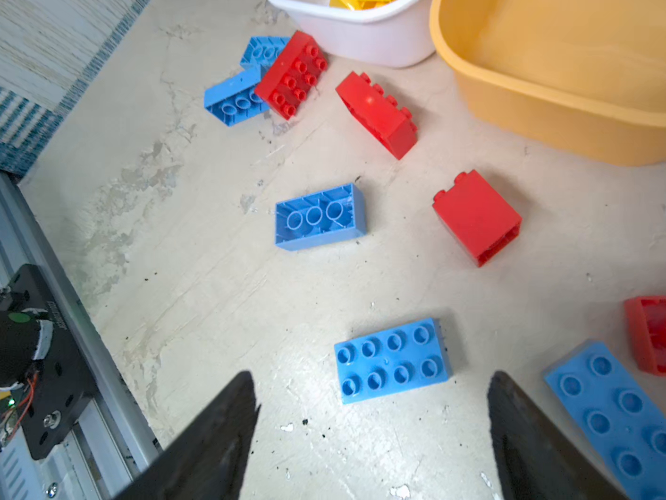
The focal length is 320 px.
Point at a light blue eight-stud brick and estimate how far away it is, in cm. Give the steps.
Location: (393, 360)
Edge pixels: (337, 373), (445, 348)
Span in pixels = sqrt((445 - 337)**2 + (373 - 348)**2) = 111 px
Actual span ~ 6.7 cm
Depth = focal length * actual span / span in pixels = 320 * 6.7 / 111 = 19.3 cm
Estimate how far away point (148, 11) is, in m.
0.46
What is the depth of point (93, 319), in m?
0.31
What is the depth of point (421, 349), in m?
0.18
